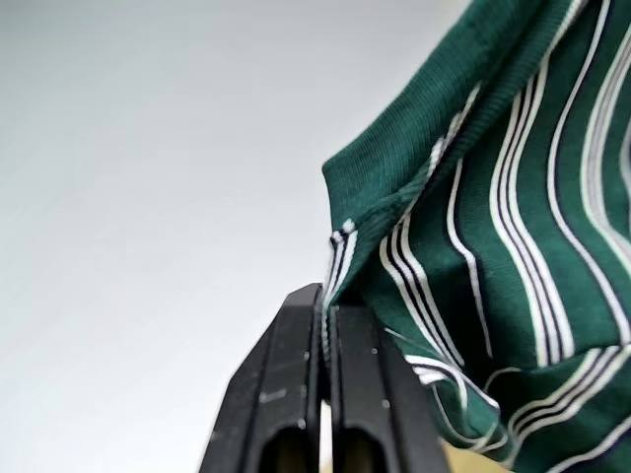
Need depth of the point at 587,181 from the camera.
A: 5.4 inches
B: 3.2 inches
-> A
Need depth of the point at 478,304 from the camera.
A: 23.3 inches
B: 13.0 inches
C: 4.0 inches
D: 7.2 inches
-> C
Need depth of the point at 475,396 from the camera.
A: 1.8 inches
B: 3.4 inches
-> B
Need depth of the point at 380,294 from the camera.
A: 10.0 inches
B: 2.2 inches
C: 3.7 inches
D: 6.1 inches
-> C
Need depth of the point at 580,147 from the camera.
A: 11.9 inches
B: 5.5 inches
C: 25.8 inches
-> B
